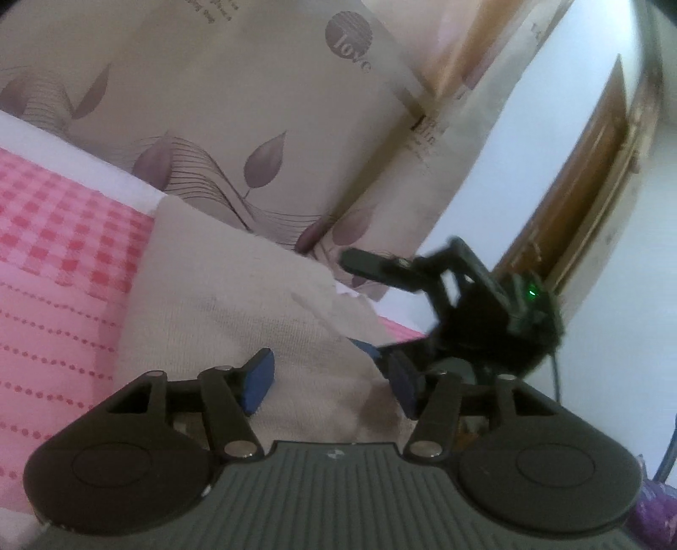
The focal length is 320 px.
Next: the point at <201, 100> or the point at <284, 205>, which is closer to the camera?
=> The point at <201, 100>
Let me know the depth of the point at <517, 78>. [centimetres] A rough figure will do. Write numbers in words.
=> Fifty-two centimetres
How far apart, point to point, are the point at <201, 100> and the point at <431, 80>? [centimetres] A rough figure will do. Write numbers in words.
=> Thirty-eight centimetres
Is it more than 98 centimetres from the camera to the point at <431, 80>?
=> Nope
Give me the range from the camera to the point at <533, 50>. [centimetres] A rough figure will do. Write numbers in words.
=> Forty-eight centimetres
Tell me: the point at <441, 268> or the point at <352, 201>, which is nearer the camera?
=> The point at <441, 268>
